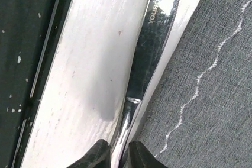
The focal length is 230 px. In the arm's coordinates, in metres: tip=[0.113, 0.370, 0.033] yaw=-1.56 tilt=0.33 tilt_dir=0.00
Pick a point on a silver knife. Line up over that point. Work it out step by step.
Silver knife: at (141, 64)
Going straight down, the gripper lands at: (119, 132)
Gap right in the picture ≈ 0.014 m
Gap up in the picture ≈ 0.048 m
Picture right, in the arm's axes = (cos(yaw), sin(yaw)) = (cos(-1.56), sin(-1.56)) = (0.011, -1.000)
Picture up, in the arm's axes = (-sin(yaw), cos(yaw)) = (1.000, 0.011)
Move = gap right × picture right + gap up × picture up = 0.014 × (0.011, -1.000) + 0.048 × (1.000, 0.011) = (0.048, -0.013) m
Target = tip + move = (0.113, 0.370) + (0.048, -0.013) = (0.161, 0.357) m
Distance to move = √(0.048² + (-0.013)²) = 0.050 m
Lined up to begin with (within 0.02 m)? 0.050 ≥ 0.02, so no
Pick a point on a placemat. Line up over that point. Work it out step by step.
Placemat: at (231, 93)
Going straight down, the gripper lands at: (119, 132)
Gap right in the picture ≈ 0.071 m
Gap up in the picture ≈ 0.029 m
Picture right, in the arm's axes = (cos(yaw), sin(yaw)) = (cos(-1.56), sin(-1.56)) = (0.011, -1.000)
Picture up, in the arm's axes = (-sin(yaw), cos(yaw)) = (1.000, 0.011)
Move = gap right × picture right + gap up × picture up = 0.071 × (0.011, -1.000) + 0.029 × (1.000, 0.011) = (0.030, -0.071) m
Target = tip + move = (0.113, 0.370) + (0.030, -0.071) = (0.143, 0.299) m
Distance to move = √(0.030² + (-0.071)²) = 0.077 m
Lined up to begin with (within 0.02 m)? 0.077 ≥ 0.02, so no
